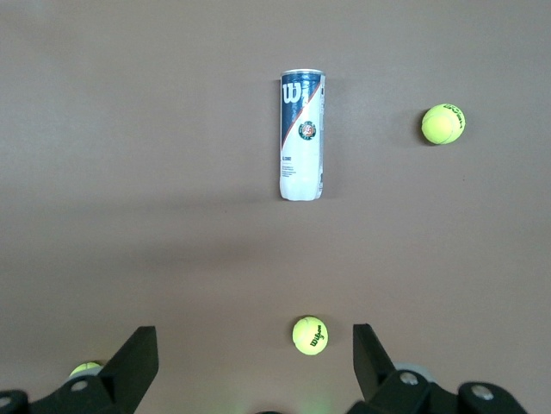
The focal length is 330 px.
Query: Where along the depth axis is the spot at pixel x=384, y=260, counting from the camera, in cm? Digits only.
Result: 64.7
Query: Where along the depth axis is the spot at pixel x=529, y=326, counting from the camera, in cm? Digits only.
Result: 66.5
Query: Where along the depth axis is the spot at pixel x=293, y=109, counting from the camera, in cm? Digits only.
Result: 53.7
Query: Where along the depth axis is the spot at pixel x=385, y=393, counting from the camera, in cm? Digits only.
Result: 9.9
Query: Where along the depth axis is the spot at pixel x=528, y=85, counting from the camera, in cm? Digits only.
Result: 58.0
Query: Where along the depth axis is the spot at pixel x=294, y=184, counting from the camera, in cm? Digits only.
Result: 55.7
